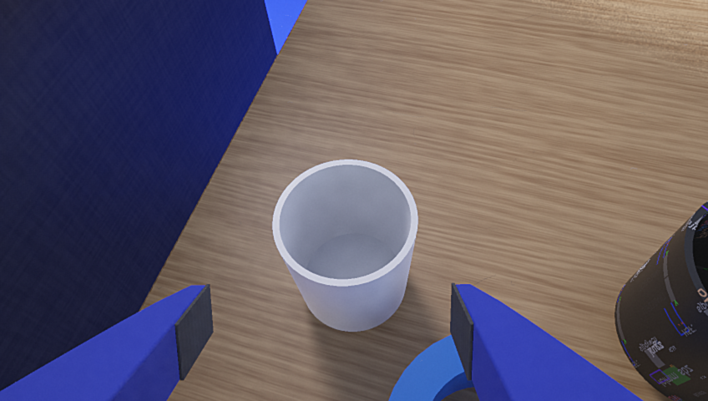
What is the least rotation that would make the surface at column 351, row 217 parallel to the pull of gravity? 3°
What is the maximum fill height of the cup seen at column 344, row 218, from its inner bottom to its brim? 7.2 cm
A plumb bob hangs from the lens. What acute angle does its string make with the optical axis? 32°
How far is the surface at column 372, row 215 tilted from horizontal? 87°
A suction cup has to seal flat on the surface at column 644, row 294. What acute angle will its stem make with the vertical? 90°
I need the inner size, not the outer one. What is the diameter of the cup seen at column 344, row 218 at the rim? 6.7 cm
